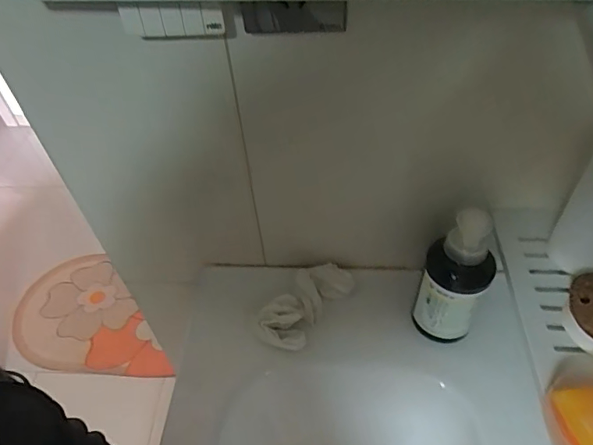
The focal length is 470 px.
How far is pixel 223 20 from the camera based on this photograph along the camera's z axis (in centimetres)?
36.9

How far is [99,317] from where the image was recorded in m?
1.434

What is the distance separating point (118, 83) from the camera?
1.580ft

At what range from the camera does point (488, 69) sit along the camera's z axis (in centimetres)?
43.8

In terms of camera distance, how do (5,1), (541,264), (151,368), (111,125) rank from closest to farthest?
(5,1) → (541,264) → (111,125) → (151,368)

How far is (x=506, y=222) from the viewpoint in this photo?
0.532m

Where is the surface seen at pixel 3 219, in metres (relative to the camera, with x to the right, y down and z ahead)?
(-1.155, -0.011, 1.867)

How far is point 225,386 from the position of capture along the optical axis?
58.7 cm

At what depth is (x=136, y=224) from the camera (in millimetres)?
658

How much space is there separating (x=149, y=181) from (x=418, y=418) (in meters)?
0.450

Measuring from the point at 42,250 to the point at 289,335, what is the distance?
1.619 metres

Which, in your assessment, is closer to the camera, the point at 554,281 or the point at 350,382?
the point at 554,281

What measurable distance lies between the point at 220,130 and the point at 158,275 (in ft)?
0.835

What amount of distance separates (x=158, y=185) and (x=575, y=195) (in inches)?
19.12

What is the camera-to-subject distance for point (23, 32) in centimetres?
41.3

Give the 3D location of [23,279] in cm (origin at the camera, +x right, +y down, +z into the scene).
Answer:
(-108.5, 22.8, 188.4)

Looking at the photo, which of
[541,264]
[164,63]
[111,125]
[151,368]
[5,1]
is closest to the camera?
[5,1]

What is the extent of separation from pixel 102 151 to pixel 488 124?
1.462 ft

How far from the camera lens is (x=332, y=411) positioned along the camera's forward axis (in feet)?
1.900

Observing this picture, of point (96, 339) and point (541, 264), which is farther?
point (96, 339)

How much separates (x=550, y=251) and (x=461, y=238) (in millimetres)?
107

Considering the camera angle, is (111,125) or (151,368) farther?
(151,368)

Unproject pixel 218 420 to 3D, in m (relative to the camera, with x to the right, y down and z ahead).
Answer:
(-0.095, 0.241, 0.577)
